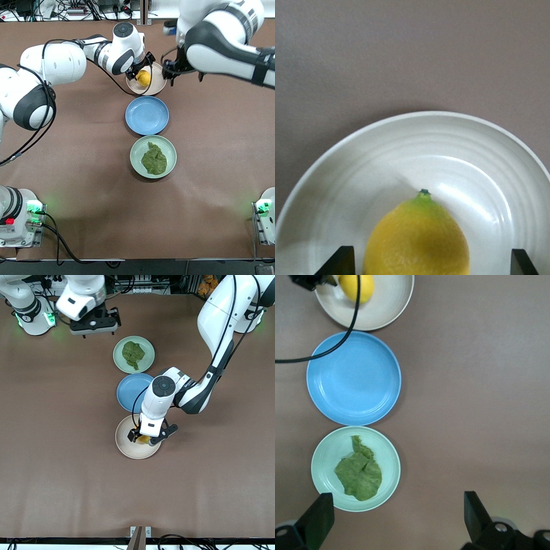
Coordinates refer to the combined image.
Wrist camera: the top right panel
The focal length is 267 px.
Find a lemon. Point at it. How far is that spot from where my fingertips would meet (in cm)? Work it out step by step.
Where the fingertips would meet: at (433, 261), depth ≈ 16.4 cm
Lemon: at (415, 261), depth ≈ 13.5 cm
Ahead = object depth - fingertip depth = 13.5 - 16.4 = -2.9 cm
Right of the fingertips ≈ -0.7 cm
Down from the fingertips ≈ -1.1 cm
Total distance = sqrt(ahead^2 + right^2 + down^2) = sqrt((-2.9)^2 + (-0.7)^2 + (-1.1)^2) = 3.2 cm
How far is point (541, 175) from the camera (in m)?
0.176
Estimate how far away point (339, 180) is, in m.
0.161
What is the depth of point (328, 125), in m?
0.165
